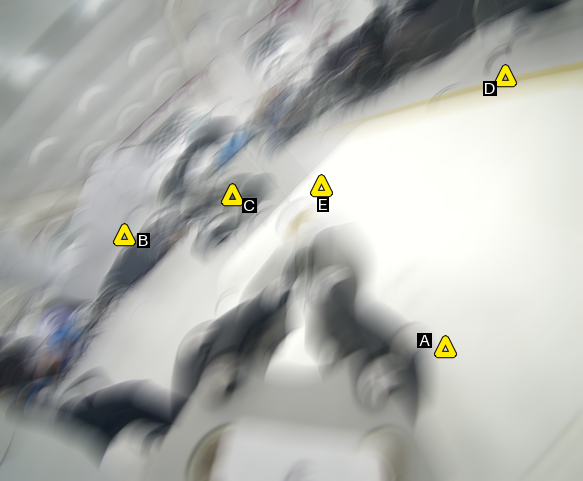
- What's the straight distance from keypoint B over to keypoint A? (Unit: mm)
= 498
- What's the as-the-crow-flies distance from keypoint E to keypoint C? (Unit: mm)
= 252
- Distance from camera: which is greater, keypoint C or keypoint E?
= keypoint E
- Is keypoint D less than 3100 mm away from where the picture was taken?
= Yes
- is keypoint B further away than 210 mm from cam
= Yes
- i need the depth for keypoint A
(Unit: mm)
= 151
